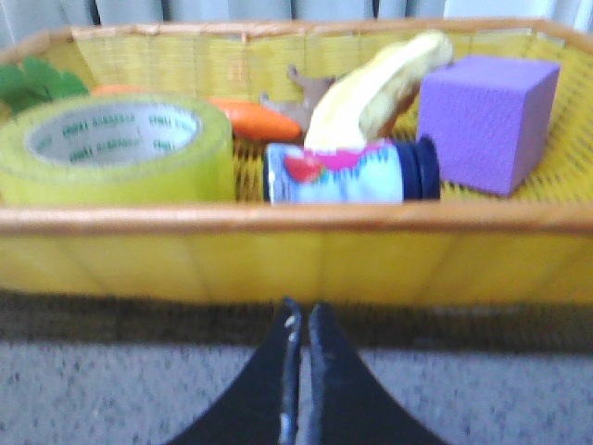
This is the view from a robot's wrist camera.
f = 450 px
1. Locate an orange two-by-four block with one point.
not in view
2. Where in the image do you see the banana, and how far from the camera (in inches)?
<376, 88>, 11 inches
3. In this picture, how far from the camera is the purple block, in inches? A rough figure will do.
10
